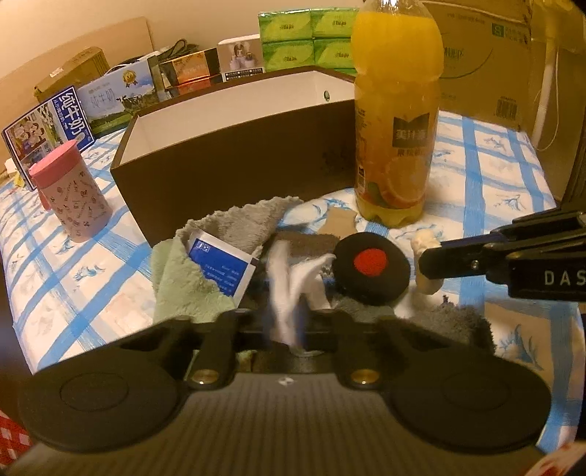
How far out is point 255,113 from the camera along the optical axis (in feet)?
1.56

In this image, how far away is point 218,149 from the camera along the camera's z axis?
248mm

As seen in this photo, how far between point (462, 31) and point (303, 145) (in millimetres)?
507

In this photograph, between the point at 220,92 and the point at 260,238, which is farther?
the point at 220,92

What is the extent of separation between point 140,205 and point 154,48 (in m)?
1.88

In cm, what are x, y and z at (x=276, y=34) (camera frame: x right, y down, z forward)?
(-2.5, -49.2, 55.3)

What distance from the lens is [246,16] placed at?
1.06m

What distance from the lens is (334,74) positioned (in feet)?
1.33

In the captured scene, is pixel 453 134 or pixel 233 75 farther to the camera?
pixel 233 75

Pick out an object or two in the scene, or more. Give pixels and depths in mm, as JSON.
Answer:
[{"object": "blue packet", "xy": [219, 267], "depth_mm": 178}]

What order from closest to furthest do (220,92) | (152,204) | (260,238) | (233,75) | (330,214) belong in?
(260,238)
(152,204)
(330,214)
(220,92)
(233,75)

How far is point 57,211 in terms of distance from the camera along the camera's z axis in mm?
296

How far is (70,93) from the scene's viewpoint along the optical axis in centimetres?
57.1

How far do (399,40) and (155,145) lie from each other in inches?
16.72

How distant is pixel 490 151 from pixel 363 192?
1.098ft

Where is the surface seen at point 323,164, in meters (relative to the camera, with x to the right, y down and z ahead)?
(0.043, -0.079, 0.308)

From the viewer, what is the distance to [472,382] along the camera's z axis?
0.154 ft

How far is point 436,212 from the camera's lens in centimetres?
29.7
